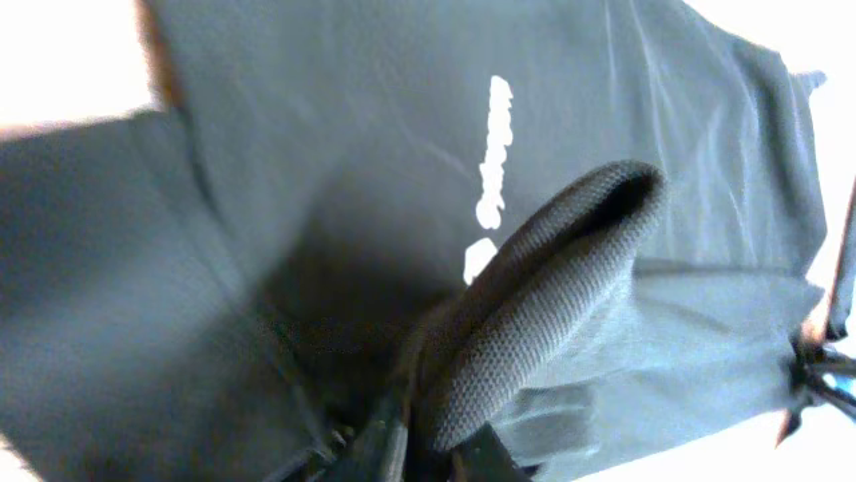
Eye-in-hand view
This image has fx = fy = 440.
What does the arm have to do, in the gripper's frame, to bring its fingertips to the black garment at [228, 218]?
To get to the black garment at [228, 218]: 69 millimeters left, 13 millimeters up and 68 millimeters forward.

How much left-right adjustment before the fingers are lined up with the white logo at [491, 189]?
Close to 31 millimeters right.

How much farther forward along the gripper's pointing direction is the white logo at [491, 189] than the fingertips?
132 millimeters in the pointing direction.

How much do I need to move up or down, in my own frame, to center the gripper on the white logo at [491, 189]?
Should be 2 millimeters up.

